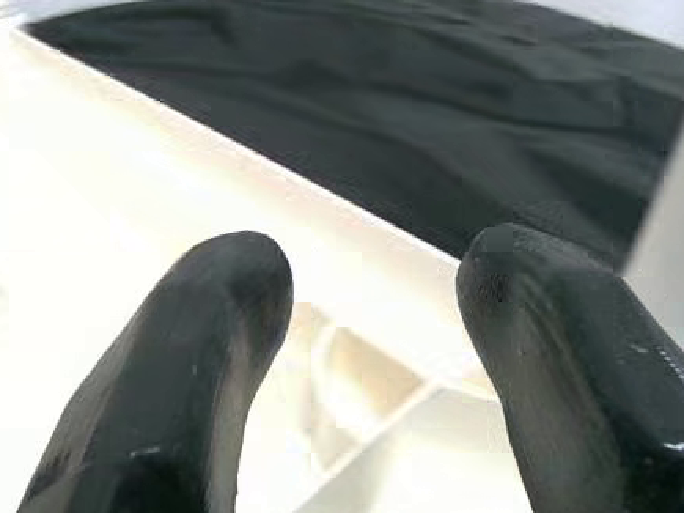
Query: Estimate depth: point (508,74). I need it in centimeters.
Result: Approximately 44.0 cm.
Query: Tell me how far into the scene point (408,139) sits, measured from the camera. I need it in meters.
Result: 0.350 m, roughly.
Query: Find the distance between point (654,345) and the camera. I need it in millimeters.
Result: Close to 65 mm.
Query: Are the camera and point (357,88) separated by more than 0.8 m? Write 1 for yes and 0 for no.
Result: 0
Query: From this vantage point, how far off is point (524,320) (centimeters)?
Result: Roughly 7.7 cm from the viewpoint.
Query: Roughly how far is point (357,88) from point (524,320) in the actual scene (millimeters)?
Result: Roughly 348 mm.
